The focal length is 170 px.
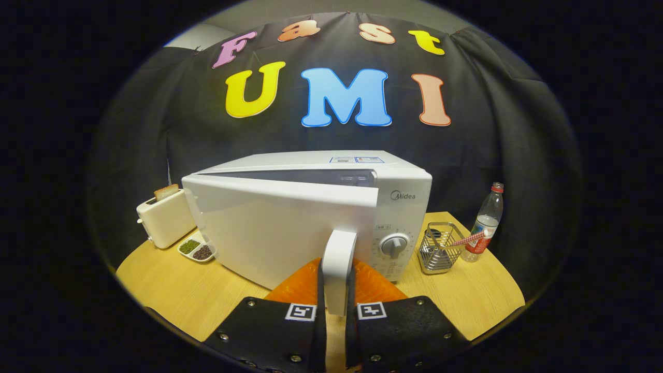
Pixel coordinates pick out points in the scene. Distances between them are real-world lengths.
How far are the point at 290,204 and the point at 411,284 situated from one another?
0.923 ft

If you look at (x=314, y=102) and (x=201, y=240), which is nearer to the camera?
(x=201, y=240)

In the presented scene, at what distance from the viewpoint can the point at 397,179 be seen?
0.17m

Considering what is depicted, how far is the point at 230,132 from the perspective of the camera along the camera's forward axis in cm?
59.4

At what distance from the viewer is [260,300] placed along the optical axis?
6.6cm

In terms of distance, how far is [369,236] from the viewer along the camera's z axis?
127mm

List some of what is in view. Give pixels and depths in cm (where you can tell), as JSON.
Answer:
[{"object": "microwave", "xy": [311, 217], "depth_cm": 12.9}, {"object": "wire basket", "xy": [440, 248]}, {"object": "upright door handle", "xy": [339, 269], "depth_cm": 10.8}, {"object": "bean dish", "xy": [197, 249], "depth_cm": 32.8}, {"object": "toaster", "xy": [164, 220]}]

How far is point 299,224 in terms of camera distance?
0.443 ft

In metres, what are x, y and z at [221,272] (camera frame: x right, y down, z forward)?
(-0.260, 0.205, 0.278)

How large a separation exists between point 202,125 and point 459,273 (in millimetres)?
1109

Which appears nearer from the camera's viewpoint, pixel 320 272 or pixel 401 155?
pixel 320 272

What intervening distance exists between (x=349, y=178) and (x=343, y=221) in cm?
8.3

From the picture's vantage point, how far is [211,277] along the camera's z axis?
253 millimetres

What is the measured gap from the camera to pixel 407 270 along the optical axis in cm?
28.9

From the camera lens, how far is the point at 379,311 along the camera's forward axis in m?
0.06

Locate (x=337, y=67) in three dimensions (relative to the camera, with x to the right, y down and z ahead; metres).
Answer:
(0.006, -0.579, 0.499)

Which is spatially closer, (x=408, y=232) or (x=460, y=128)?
(x=408, y=232)

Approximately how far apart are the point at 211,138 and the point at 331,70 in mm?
626
